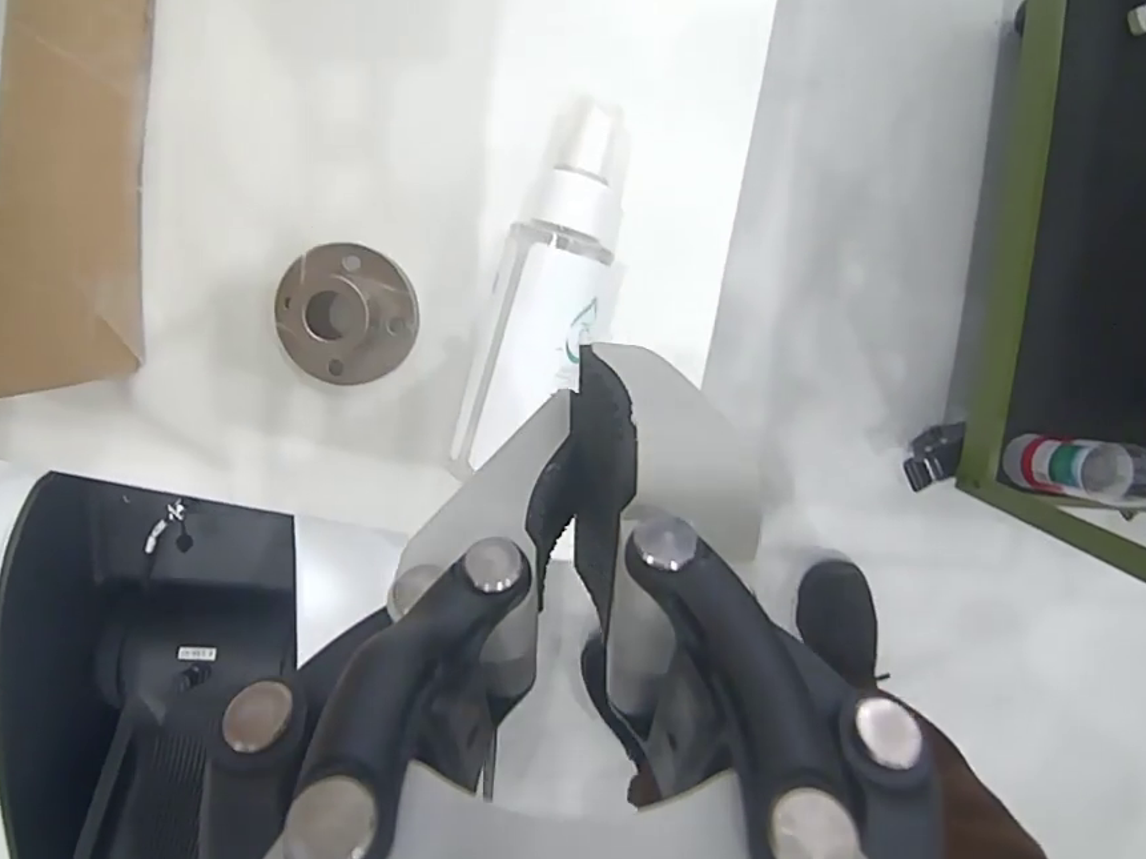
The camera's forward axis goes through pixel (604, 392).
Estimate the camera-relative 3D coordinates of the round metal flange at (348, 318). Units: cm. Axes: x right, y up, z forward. [-8.7, 3.1, 24.0]
